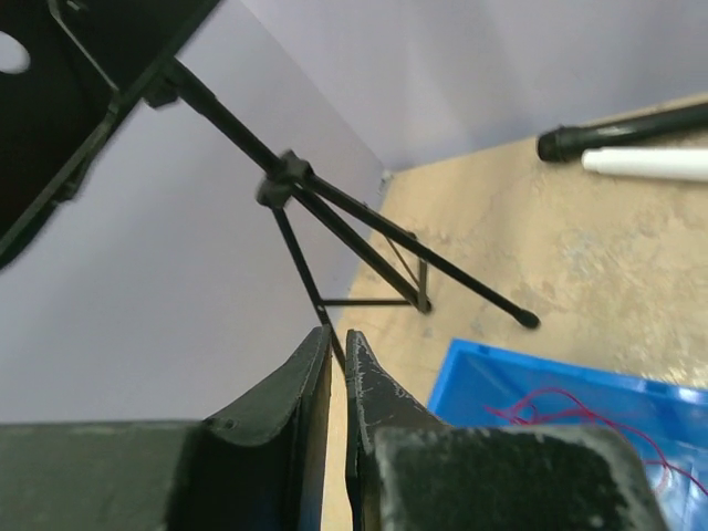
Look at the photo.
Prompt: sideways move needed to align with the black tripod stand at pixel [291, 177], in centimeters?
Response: 5.5 centimeters to the left to line up with the black tripod stand at pixel [291, 177].

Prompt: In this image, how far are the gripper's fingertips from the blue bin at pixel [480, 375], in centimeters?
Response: The fingertips are 31.5 centimeters from the blue bin at pixel [480, 375].

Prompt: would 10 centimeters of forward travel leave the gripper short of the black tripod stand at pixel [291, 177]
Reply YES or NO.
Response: YES

